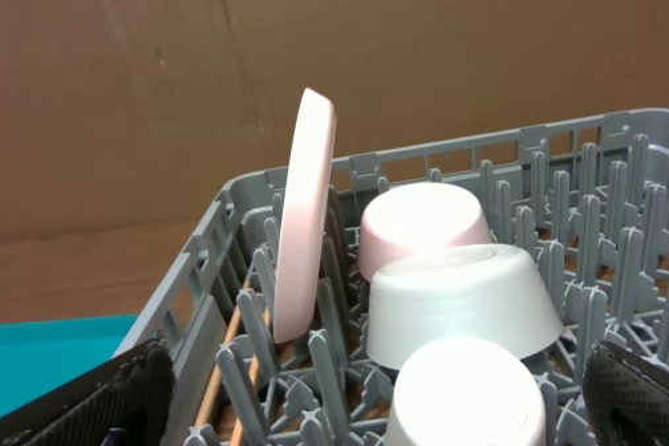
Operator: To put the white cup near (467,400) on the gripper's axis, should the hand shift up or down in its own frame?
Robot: Down
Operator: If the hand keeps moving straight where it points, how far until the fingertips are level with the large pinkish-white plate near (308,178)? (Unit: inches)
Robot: 6.3 in
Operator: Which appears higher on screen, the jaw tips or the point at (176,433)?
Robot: The jaw tips
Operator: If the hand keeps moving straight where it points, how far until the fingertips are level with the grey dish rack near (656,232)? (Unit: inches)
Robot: 10.7 in
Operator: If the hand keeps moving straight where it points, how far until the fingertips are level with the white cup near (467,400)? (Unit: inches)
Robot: 1.7 in
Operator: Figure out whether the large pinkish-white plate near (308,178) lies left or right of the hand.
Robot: Left
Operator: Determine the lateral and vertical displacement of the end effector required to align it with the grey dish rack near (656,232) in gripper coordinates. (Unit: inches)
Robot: Right 9.8 in and down 4.4 in
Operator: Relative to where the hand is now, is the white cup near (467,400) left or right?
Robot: Right
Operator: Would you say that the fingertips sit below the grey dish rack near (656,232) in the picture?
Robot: Yes
